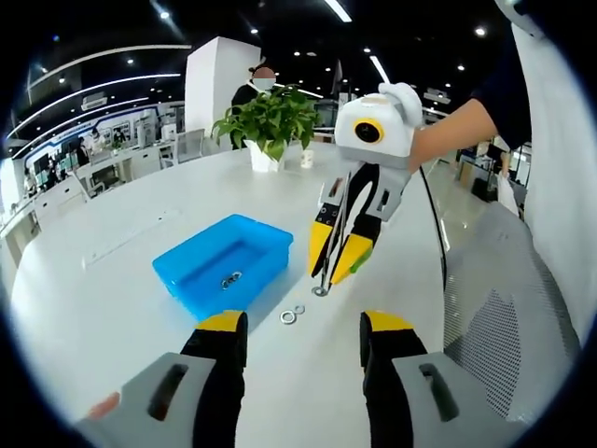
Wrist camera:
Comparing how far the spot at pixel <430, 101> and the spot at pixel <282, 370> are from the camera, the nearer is the spot at pixel <282, 370>.
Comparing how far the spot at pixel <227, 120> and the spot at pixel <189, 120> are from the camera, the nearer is the spot at pixel <227, 120>.
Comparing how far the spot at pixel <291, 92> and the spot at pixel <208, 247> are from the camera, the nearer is the spot at pixel <208, 247>.
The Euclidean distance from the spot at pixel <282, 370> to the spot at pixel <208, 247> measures twenty-one centimetres.
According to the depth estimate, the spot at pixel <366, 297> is twenty-four centimetres from the camera.
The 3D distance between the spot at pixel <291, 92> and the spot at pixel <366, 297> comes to sixty-nine centimetres.
